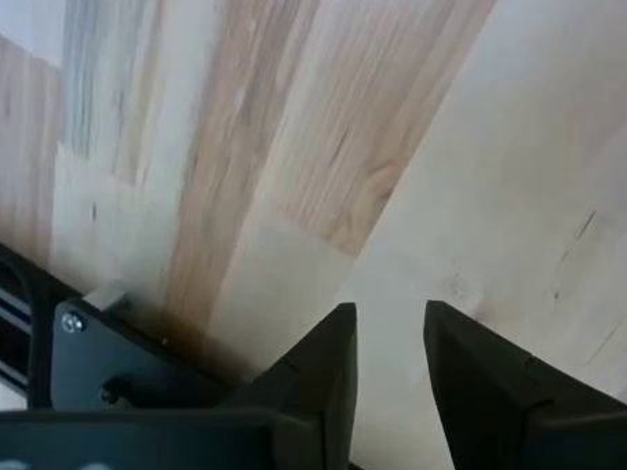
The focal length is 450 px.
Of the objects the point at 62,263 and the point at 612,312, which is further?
the point at 62,263

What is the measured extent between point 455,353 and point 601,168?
74mm

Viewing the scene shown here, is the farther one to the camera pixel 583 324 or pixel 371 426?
pixel 371 426

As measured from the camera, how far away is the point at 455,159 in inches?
5.10

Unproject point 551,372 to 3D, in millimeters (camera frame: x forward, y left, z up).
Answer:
(66, -37, -21)

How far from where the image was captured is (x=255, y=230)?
0.555 ft

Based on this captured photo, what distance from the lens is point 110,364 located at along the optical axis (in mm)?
197

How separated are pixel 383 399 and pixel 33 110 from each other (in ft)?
0.601

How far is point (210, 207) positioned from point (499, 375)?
0.431 feet

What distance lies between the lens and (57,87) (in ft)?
0.586

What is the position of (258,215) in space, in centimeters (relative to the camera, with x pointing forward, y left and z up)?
(16.6, 2.0, 0.7)

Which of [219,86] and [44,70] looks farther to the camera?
[44,70]

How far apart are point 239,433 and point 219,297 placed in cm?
15.9

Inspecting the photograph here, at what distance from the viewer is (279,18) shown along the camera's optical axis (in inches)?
5.28

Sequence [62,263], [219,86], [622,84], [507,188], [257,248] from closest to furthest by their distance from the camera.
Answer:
[622,84] → [507,188] → [219,86] → [257,248] → [62,263]

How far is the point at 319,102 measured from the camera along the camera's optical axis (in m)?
0.139

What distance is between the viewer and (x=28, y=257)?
232 millimetres

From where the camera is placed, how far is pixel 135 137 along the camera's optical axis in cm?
17.3

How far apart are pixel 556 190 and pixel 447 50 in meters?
0.050

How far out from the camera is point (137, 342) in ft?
0.628

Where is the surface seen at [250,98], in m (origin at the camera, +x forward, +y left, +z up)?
(0.148, 0.020, 0.044)

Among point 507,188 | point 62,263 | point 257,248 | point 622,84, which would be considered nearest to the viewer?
point 622,84

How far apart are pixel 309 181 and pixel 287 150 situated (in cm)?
1.2
